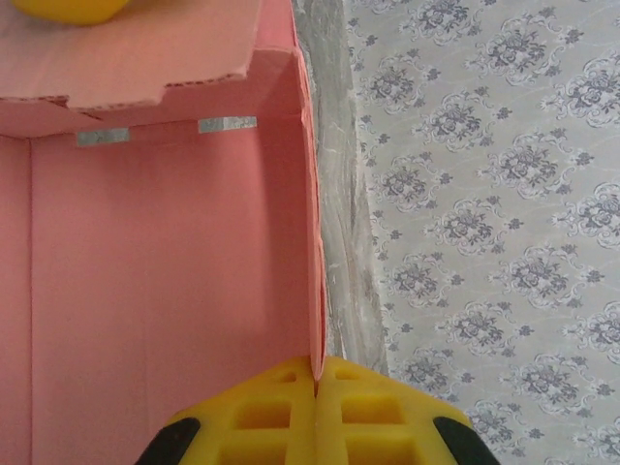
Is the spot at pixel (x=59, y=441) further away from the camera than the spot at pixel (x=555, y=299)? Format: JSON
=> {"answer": false}
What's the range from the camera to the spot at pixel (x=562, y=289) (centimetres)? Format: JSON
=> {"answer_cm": 38.5}
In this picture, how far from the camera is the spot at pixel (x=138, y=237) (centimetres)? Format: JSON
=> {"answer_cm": 12.7}
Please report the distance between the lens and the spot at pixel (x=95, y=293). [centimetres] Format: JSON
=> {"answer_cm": 12.7}
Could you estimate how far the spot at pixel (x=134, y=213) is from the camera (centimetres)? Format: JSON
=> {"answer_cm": 12.7}
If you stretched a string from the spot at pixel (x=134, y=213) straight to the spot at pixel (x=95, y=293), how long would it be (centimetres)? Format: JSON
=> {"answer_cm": 3.0}
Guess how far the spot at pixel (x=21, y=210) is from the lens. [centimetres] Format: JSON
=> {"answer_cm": 12.7}
